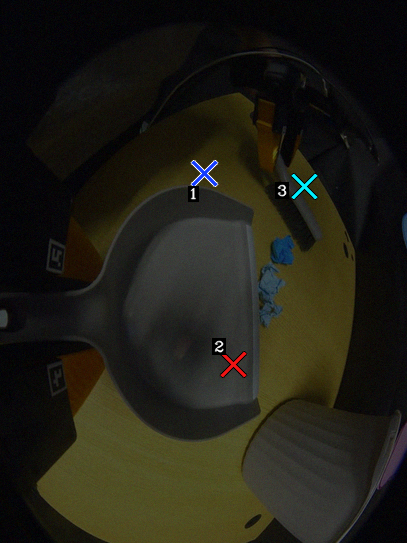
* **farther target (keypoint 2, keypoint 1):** Keypoint 1
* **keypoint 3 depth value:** 455 mm
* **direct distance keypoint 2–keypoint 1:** 271 mm
